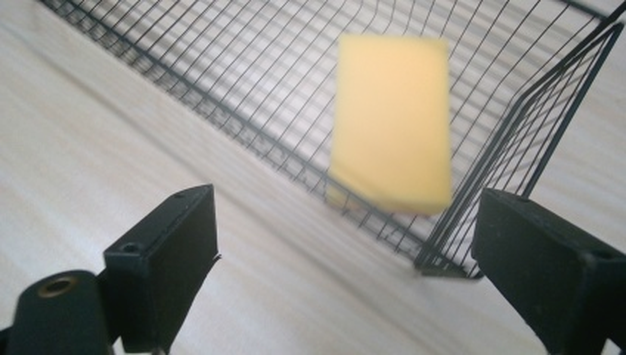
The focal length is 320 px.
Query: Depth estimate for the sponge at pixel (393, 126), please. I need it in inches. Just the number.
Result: 7.3
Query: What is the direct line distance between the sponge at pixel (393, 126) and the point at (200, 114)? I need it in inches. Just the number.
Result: 5.4
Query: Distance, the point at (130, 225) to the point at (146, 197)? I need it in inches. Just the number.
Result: 0.8
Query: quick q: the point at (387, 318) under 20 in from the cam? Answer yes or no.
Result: yes
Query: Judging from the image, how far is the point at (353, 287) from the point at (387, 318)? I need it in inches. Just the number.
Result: 1.0
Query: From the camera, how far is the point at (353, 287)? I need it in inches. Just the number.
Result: 7.7
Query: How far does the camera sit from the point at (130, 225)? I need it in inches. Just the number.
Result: 8.3
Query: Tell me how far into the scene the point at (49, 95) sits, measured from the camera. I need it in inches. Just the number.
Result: 9.5
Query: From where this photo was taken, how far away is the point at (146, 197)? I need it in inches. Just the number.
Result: 8.5
